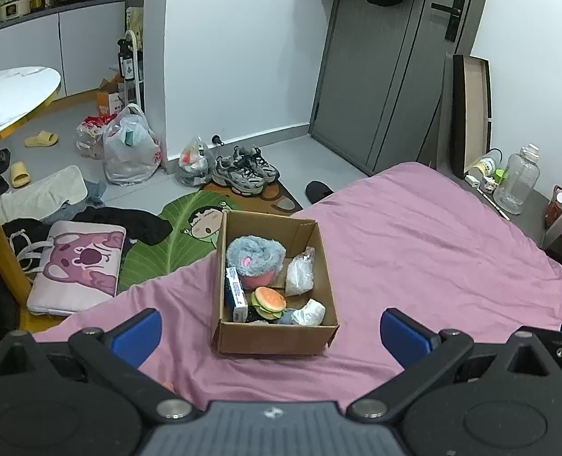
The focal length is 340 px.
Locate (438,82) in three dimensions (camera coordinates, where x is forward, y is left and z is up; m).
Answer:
(1.205, -0.669, 0.618)

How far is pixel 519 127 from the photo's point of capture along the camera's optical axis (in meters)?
1.009

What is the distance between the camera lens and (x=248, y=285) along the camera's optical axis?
487 millimetres

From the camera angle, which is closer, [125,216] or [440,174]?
[440,174]

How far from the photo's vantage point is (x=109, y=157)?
49.02 inches

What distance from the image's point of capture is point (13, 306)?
738mm

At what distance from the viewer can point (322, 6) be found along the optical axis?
137.9 centimetres

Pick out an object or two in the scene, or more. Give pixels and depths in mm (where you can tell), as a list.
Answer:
- clear bag (301, 273)
- pink bed sheet (433, 255): 628 mm
- open cardboard box (276, 336): 394 mm
- grey door (388, 67): 1358 mm
- round white table (7, 85): 488 mm
- burger toy (270, 301): 459 mm

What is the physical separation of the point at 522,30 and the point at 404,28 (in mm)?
536

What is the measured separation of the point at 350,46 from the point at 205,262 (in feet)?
4.655

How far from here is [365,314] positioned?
51.4 centimetres

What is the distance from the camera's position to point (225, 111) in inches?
57.39

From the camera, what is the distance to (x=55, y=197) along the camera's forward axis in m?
1.190

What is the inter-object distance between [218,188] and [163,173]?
278 mm

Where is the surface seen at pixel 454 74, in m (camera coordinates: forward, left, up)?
(0.833, -0.527, 0.465)

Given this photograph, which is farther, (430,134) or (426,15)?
(430,134)

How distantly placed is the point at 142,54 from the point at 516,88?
156.3cm

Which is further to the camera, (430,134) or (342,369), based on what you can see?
(430,134)
